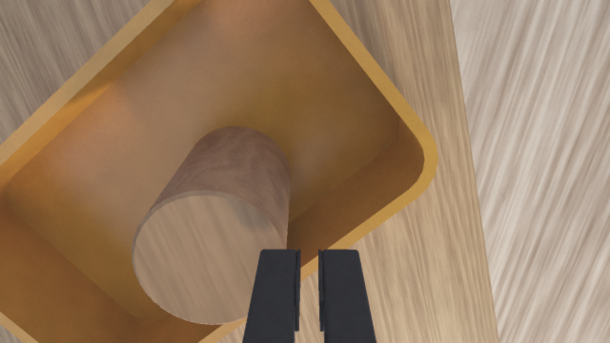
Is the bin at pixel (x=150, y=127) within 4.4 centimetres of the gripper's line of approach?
No
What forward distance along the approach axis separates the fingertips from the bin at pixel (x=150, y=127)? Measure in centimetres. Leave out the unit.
8.2
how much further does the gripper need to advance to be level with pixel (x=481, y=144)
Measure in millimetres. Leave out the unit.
88
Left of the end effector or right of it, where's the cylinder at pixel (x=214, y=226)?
left
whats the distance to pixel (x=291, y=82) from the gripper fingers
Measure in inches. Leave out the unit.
3.6
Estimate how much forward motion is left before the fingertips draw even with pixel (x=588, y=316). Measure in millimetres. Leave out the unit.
91
